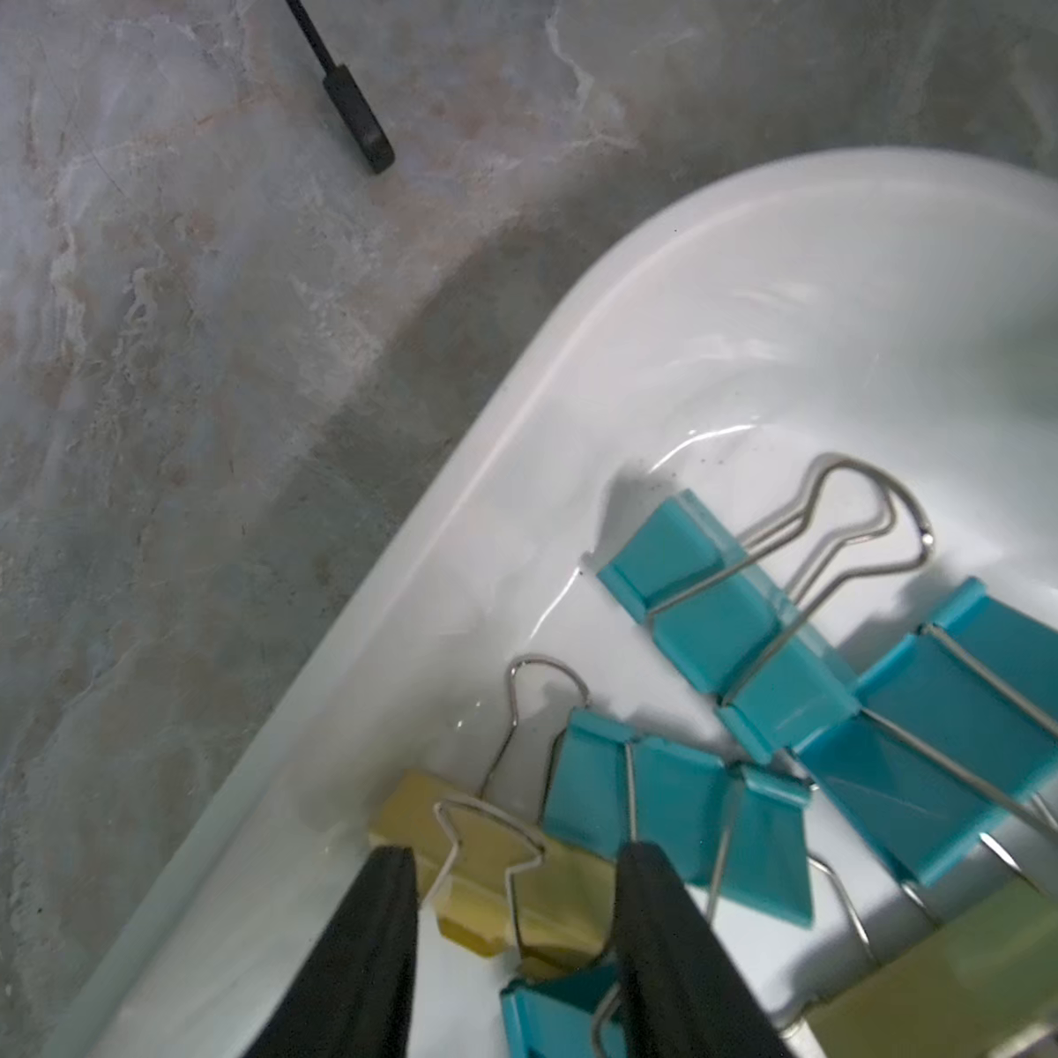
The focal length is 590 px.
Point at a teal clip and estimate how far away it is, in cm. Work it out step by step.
Pixel: (696, 799)
Endpoints: (553, 769), (808, 856)
Span in pixels = √((808 - 553)² + (856 - 769)²) = 269 px
Physical span ≈ 5.3 cm
Distance from the camera = focal length · physical span / span in pixels = 590 · 5.3 / 269 = 11.6 cm
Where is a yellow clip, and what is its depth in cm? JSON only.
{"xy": [567, 887], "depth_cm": 12.0}
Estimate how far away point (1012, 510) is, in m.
0.119
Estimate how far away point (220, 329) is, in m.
0.169
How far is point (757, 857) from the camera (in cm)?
11.9
